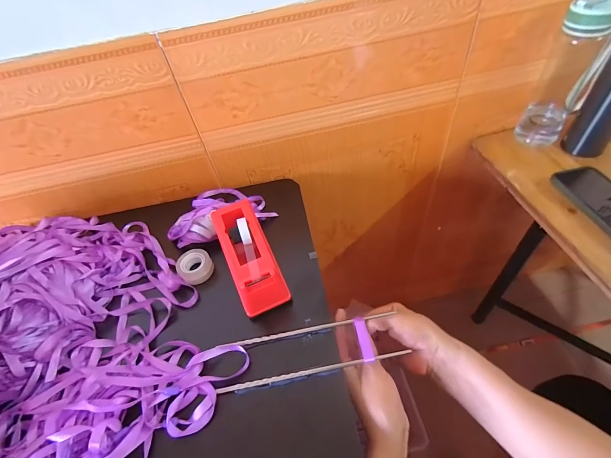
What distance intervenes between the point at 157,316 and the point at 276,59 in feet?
1.33

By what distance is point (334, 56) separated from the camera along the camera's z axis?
45.9 cm

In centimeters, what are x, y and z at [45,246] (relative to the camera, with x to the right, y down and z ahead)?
(-37.3, 2.5, 44.2)

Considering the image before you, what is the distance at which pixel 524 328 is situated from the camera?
3.666ft

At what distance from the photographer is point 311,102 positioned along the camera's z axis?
506 millimetres

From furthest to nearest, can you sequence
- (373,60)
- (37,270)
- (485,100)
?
(485,100), (373,60), (37,270)

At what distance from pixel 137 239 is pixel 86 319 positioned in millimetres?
131

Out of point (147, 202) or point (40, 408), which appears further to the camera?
point (147, 202)

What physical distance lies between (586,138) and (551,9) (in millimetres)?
221

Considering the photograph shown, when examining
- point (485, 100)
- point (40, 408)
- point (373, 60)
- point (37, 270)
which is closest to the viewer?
point (40, 408)

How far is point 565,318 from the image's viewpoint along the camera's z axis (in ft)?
3.69

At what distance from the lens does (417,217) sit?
0.79 m

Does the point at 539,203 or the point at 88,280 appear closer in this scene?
the point at 88,280

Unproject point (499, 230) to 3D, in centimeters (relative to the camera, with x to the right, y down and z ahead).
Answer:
(67.9, 0.4, 107.6)

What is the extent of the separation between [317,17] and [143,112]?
28.7 centimetres

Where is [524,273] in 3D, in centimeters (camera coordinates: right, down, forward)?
(86.7, 17.7, 122.3)

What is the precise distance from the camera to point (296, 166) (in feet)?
1.96

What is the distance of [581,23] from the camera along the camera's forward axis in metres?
0.45

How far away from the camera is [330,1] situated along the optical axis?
0.41 meters

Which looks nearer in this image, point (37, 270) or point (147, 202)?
point (37, 270)

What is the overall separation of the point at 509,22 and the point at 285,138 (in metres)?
0.39

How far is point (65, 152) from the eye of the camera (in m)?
0.50

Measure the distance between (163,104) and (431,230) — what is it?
2.342ft
